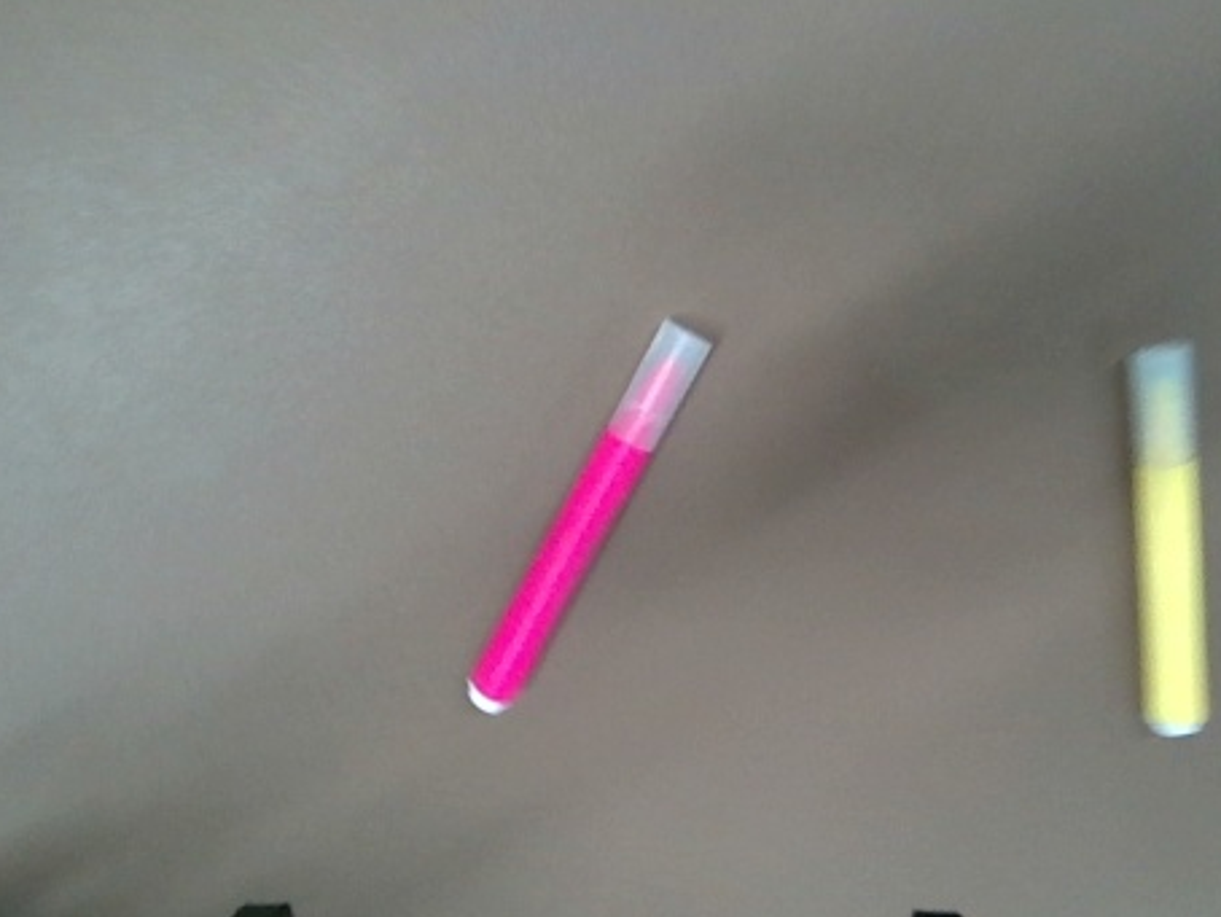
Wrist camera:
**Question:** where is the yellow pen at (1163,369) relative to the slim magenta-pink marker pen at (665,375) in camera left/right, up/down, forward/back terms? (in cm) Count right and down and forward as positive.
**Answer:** 14.9, -0.4, 1.2

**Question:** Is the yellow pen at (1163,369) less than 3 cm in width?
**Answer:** Yes

